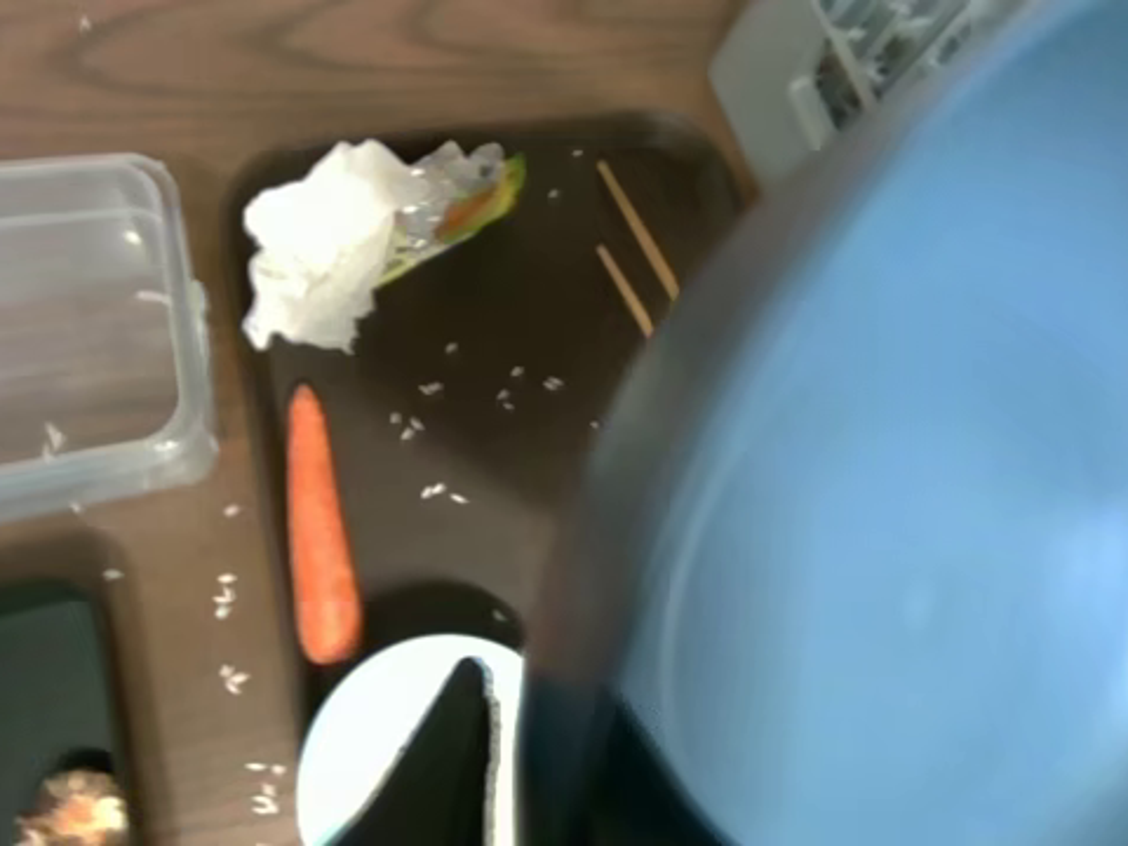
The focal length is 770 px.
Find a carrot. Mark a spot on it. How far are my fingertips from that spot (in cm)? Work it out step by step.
Where the fingertips would meet: at (517, 694), depth: about 9.5 cm
Carrot: at (327, 609), depth: about 34.8 cm
Forward = object depth - fingertip depth = 34.8 - 9.5 = 25.3 cm
Right of the fingertips: about -8.9 cm
Down from the fingertips: about 5.1 cm
Distance = sqrt(forward^2 + right^2 + down^2) = sqrt(25.3^2 + (-8.9)^2 + 5.1^2) = 27.3 cm
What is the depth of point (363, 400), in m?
0.403
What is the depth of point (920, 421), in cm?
14.0
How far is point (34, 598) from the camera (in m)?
0.352
